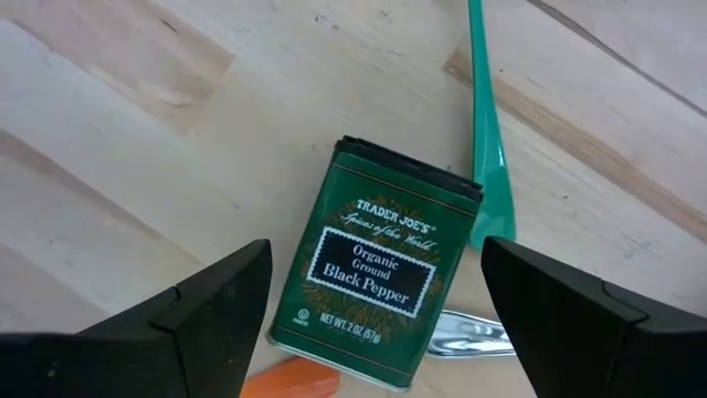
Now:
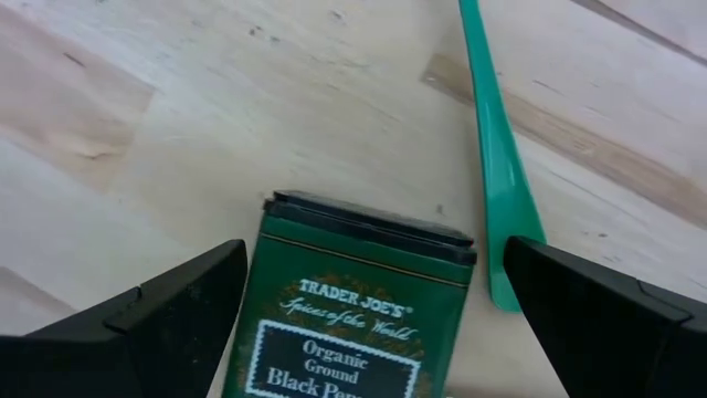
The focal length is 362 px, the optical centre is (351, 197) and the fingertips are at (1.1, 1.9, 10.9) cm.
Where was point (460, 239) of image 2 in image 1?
[474, 183]
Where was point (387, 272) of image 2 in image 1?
[421, 200]
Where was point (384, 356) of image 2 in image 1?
[411, 261]
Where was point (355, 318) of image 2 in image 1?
[393, 232]
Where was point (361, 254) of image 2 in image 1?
[405, 185]
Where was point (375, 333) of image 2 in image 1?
[406, 243]
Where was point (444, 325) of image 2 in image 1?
[457, 241]
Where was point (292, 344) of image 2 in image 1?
[345, 246]
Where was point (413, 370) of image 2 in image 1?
[430, 272]
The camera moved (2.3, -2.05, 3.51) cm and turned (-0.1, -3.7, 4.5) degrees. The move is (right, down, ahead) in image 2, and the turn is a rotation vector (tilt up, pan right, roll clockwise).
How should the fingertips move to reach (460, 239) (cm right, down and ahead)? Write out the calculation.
Same point in image 1: (474, 183)
Lens distortion: small
Without the rotation = (474, 183) rotated by (0.1, 3.7, -4.5) degrees = (499, 171)
Disparity in y = 171 − 239 = -68 px
Pixels from centre = 171 − 197 = -26 px
Depth = (focal length × move down − pixels from centre × move ahead) / disparity = (362 × (-2.05) − (-26) × 3.51) / (-68) = (-742.1 − (-91.26)) / (-68) = -650.84 / (-68) = 9.6 cm
Right of the camera = (x − centre x) × depth / focal length = (460 − 351) × 9.6 / 362 = 2.9 cm
Down from the camera = (y − centre y) × depth / focal length = (239 − 197) × 9.6 / 362 = 1.1 cm
Offset = (right, down, depth) − fingertips = (2.9, 1.1, 9.6) − (1.1, 1.9, 10.9) = (1.8, -0.8, -1.3) cm
Between the fingers? maybe
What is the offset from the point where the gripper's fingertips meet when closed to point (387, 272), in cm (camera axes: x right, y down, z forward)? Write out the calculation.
Same point in image 1: (421, 200)
Lens distortion: small
Without the rotation = (421, 200) rotated by (0.1, 3.7, -4.5) degrees = (446, 193)
Disparity in y = 193 − 272 = -79 px
Pixels from centre = 193 − 197 = -4 px
Depth = (focal length × move down − pixels from centre × move ahead) / disparity = (362 × (-2.05) − (-4) × 3.51) / (-79) = (-742.1 − (-14.04)) / (-79) = -728.06 / (-79) = 9.2 cm
Right of the camera = (x − centre x) × depth / focal length = (387 − 351) × 9.2 / 362 = 0.9 cm
Down from the camera = (y − centre y) × depth / focal length = (272 − 197) × 9.2 / 362 = 1.9 cm
Offset = (right, down, depth) − fingertips = (0.9, 1.9, 9.2) − (1.1, 1.9, 10.9) = (-0.2, 0.0, -1.7) cm
Between the fingers? yes
